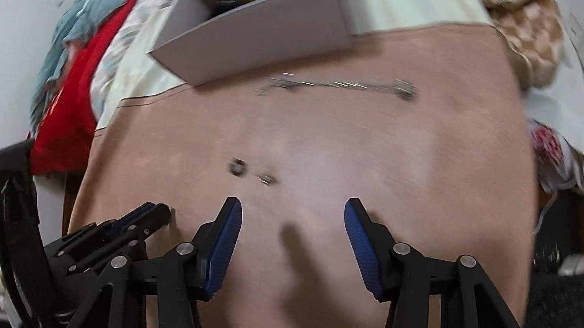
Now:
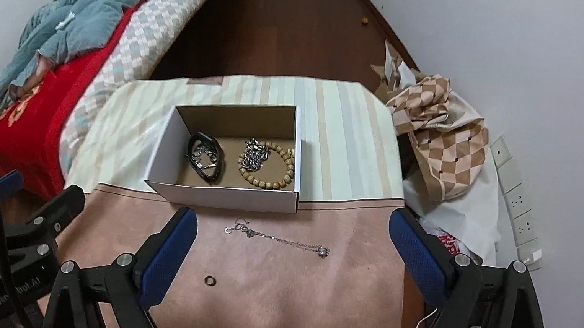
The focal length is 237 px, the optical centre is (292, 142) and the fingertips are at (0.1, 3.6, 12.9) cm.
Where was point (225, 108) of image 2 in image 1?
out of view
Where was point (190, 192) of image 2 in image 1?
[205, 44]
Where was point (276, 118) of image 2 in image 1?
out of view
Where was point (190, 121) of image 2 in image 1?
out of view
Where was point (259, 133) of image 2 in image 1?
out of view
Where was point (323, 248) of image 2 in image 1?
[405, 85]
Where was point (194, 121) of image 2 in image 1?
out of view
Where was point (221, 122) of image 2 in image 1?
out of view
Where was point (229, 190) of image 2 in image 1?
[244, 9]
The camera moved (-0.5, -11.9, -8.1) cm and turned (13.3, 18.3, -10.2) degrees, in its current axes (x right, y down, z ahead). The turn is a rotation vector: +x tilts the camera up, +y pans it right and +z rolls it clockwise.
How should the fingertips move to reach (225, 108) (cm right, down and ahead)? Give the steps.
Match in image 1: out of view, so can't triangulate
Depth by eye ≈ 30.5 cm
Right of the camera ≈ -9.0 cm
Down from the camera ≈ -4.5 cm
From the fingertips = (right, down, depth) - fingertips = (-9.0, -4.5, 30.5) - (0.1, 3.6, 12.9) = (-9.1, -8.1, 17.6) cm
Would the fingertips close on that exact spot? no
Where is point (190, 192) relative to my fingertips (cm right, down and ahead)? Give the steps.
Match in image 1: (205, 44)
Lens distortion: too large to triangulate
Depth by eye ≈ 24.7 cm
Right of the camera ≈ -11.6 cm
Down from the camera ≈ 5.7 cm
From the fingertips = (right, down, depth) - fingertips = (-11.6, 5.7, 24.7) - (0.1, 3.6, 12.9) = (-11.7, 2.1, 11.8) cm
Would the fingertips close on that exact spot? no
